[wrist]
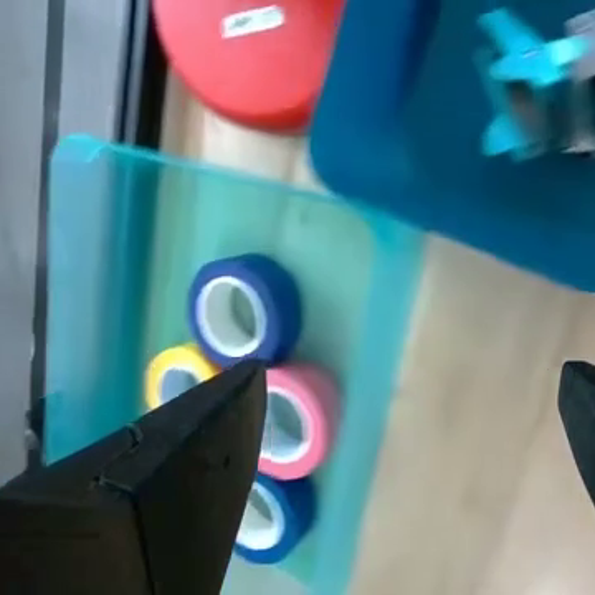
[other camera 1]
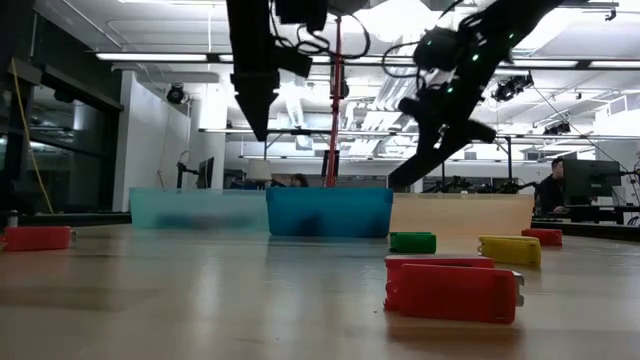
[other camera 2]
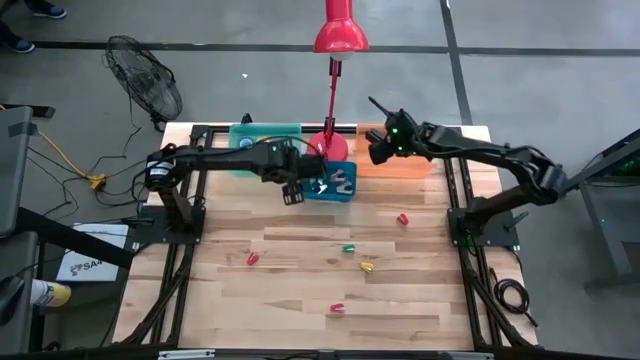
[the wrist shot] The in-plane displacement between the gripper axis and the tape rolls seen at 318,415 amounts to 0.035 m to the left and 0.090 m down.
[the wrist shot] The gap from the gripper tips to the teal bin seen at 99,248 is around 0.254 m.
